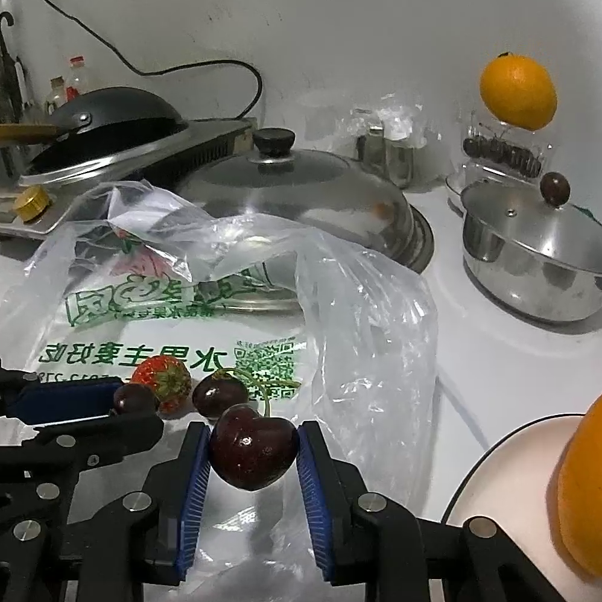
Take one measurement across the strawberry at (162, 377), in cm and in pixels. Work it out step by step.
Actual size: about 3.2 cm
Endpoints: (145, 360), (185, 400)
Size in pixels = sqrt((185 - 145)^2 + (400 - 360)^2) = 57 px
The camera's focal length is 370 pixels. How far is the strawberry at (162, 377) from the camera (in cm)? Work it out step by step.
Depth = focal length * actual size / size in pixels = 370 * 3.2 / 57 = 20.8 cm
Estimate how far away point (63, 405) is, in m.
0.145
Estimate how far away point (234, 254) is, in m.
0.212
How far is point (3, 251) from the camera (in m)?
0.445
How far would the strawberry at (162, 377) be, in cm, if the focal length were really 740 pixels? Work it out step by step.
Depth = focal length * actual size / size in pixels = 740 * 3.2 / 57 = 41.5 cm
